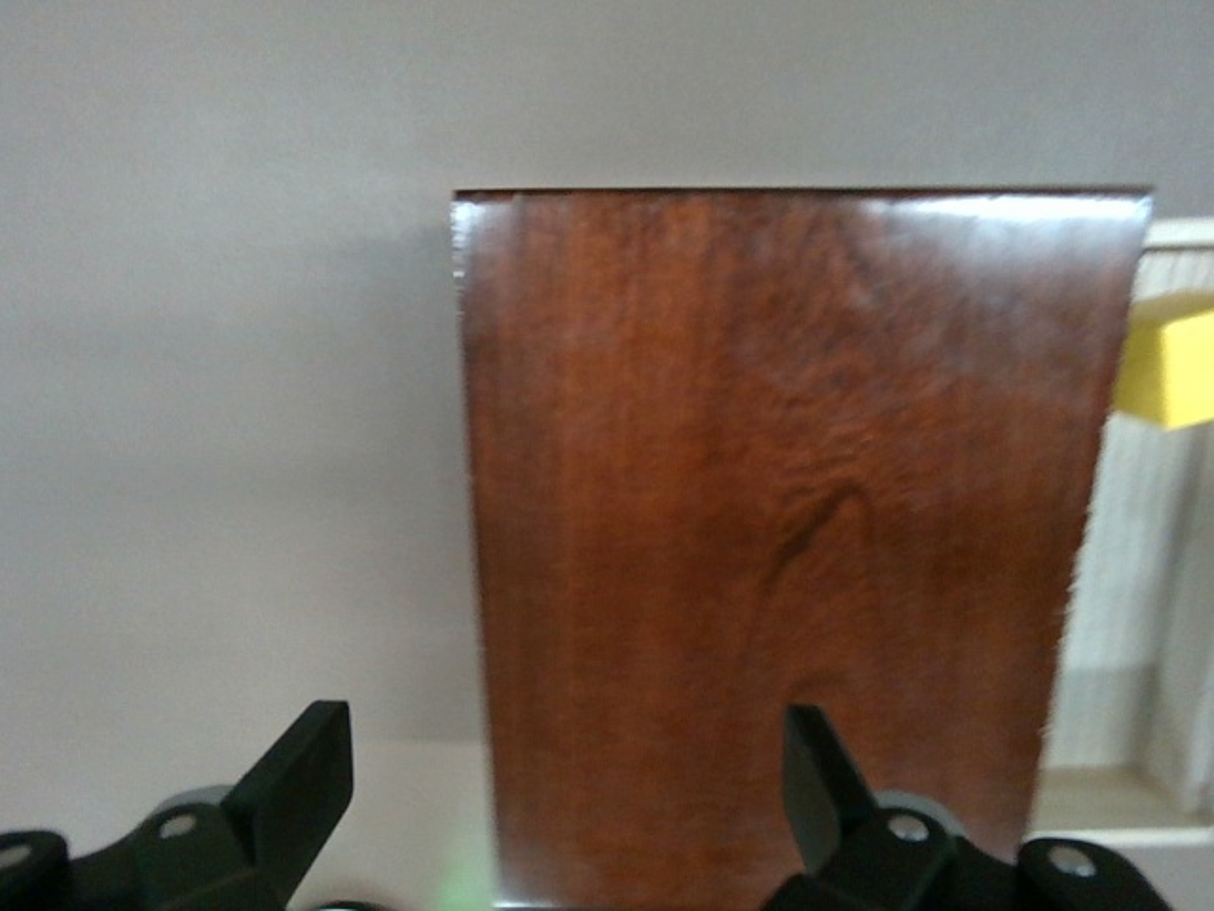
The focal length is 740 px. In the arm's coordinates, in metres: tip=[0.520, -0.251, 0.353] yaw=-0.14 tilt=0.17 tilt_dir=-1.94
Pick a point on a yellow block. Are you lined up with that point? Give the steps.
Yellow block: at (1165, 384)
Spot straight below the gripper: (602, 520)
Error right in the picture: about 0.248 m
Error up in the picture: about 0.051 m
Picture right, in the arm's axes = (cos(yaw), sin(yaw)) = (cos(-0.14), sin(-0.14)) = (0.990, -0.140)
Picture up, in the arm's axes = (-sin(yaw), cos(yaw)) = (0.140, 0.990)
Move = error right * picture right + error up * picture up = 0.248 * (0.990, -0.140) + 0.051 * (0.140, 0.990) = (0.253, 0.016) m
New position = tip + move = (0.520, -0.251) + (0.253, 0.016) = (0.773, -0.235) m
Distance to move = sqrt(0.253^2 + 0.016^2) = 0.254 m
Lined up (within 0.02 m)? 0.254 >= 0.02, so no
